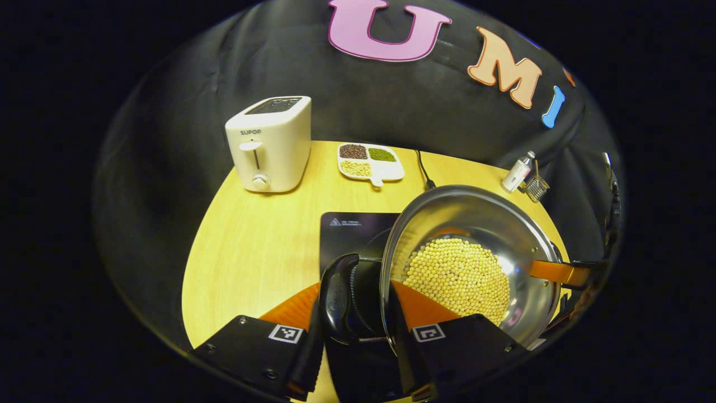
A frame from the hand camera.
Q: Which is further off, pixel (349, 69) or pixel (324, 256)?
(a) pixel (324, 256)
(b) pixel (349, 69)
A: b
Q: Which is further off, pixel (464, 304) or pixel (252, 97)?
(a) pixel (252, 97)
(b) pixel (464, 304)
A: a
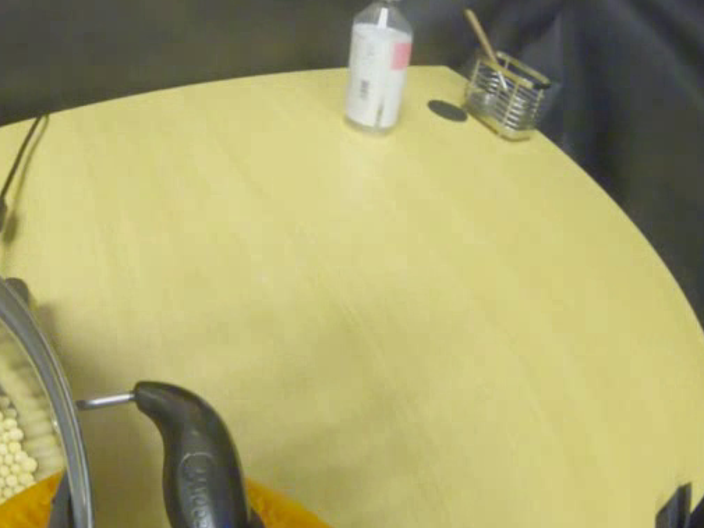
Q: Which is further off, pixel (501, 340) or pixel (268, 517)?
(a) pixel (501, 340)
(b) pixel (268, 517)
A: a
Q: Which is further off, pixel (513, 198) or pixel (506, 372)?
(a) pixel (513, 198)
(b) pixel (506, 372)
A: a
